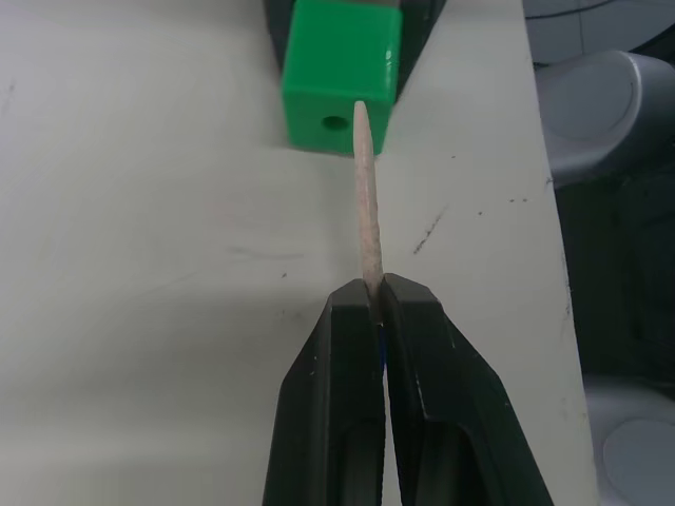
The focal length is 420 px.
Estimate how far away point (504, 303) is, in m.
0.124
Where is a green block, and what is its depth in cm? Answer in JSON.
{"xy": [341, 63], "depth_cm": 10.4}
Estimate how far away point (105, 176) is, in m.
0.122
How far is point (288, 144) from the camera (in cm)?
12.9
